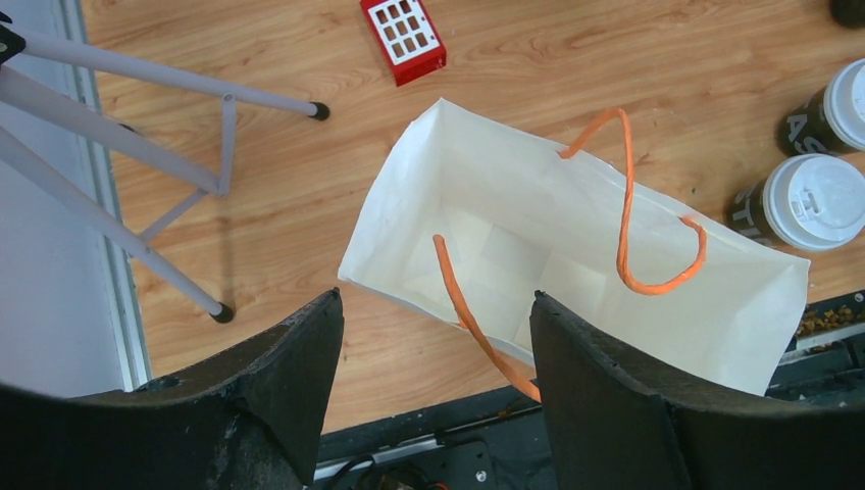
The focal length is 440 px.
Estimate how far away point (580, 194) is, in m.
0.28
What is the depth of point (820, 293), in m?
0.49
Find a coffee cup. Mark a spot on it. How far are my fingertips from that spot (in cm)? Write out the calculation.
Where the fingertips would meet: pixel (436, 301), depth: about 14.9 cm
Coffee cup: pixel (800, 209), depth: about 39.0 cm
Forward = object depth - fingertip depth = 39.0 - 14.9 = 24.1 cm
Right of the fingertips: about 32.3 cm
Down from the fingertips: about -5.3 cm
Straight-line distance = sqrt(forward^2 + right^2 + down^2) = sqrt(24.1^2 + 32.3^2 + (-5.3)^2) = 40.6 cm
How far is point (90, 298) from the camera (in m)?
0.51
